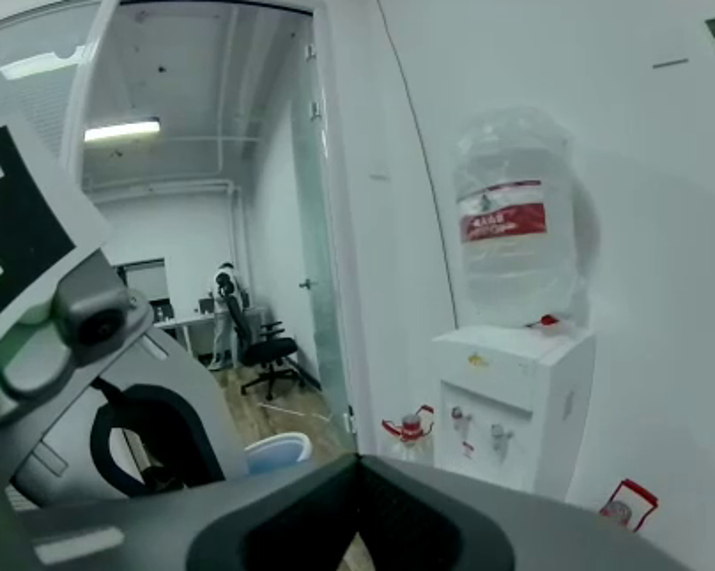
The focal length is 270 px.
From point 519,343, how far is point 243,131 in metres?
4.00

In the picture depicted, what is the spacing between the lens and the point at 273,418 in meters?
1.93

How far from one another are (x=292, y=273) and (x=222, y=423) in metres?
2.42

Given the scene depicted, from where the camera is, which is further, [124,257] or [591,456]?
[124,257]

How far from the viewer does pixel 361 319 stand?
1068 mm

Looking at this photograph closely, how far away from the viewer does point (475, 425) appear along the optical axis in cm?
55.0

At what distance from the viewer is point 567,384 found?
41.3 centimetres

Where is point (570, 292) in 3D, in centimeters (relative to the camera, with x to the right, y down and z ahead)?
(42.1, 0.1, 44.9)

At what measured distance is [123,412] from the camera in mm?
86

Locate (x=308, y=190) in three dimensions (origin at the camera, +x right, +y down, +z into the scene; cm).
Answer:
(-24.0, -47.9, 131.1)

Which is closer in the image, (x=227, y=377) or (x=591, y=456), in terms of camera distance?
(x=591, y=456)

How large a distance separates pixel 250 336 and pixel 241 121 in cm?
273.3

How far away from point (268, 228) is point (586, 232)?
3.10 m

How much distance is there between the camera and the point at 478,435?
0.54m

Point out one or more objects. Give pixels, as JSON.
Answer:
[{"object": "cup", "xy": [276, 449]}, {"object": "water dispenser", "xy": [512, 405]}]

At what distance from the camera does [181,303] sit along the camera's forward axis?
148.40 inches

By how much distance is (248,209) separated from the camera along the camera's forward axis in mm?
4069

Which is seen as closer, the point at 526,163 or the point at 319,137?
the point at 526,163
